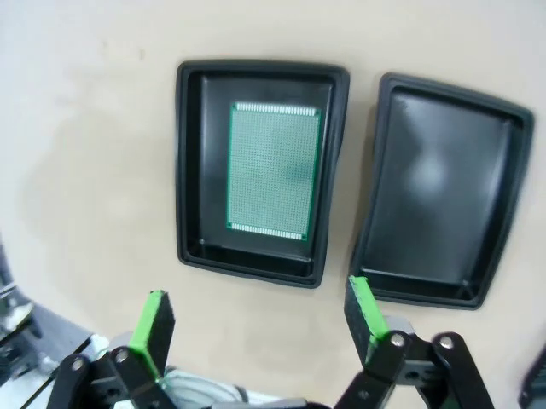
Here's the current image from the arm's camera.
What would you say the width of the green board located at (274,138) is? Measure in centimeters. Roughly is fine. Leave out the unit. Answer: 8
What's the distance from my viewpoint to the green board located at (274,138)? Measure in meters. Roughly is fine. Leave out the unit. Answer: 0.26
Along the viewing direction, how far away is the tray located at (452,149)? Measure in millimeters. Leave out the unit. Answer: 230
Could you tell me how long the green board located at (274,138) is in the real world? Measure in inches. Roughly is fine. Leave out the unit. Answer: 5
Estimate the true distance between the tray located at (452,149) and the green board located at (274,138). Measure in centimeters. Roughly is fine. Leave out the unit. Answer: 16
